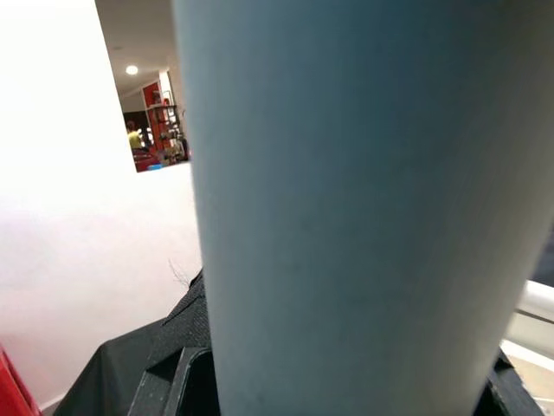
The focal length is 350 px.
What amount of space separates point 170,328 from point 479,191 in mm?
61

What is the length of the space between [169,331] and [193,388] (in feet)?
0.04

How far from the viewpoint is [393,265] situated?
46 mm

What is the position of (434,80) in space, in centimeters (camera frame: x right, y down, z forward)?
(1.7, -1.4, 3.8)

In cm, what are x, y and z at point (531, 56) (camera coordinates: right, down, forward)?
(2.8, -1.6, 3.8)

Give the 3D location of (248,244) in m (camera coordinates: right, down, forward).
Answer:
(-0.004, 0.005, 0.049)

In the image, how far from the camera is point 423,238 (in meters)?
0.04

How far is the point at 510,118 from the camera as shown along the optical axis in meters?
0.04

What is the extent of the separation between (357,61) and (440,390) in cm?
5.2

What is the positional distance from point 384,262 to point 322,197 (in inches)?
0.47

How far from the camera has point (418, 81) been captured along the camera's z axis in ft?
0.12

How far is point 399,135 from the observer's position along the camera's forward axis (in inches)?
1.56

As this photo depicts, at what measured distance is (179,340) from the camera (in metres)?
0.07

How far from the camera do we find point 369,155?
40mm

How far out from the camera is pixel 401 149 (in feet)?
0.13

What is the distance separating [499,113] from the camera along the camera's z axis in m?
0.04

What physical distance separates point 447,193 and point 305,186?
0.056ft

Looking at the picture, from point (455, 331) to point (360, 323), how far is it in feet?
0.05
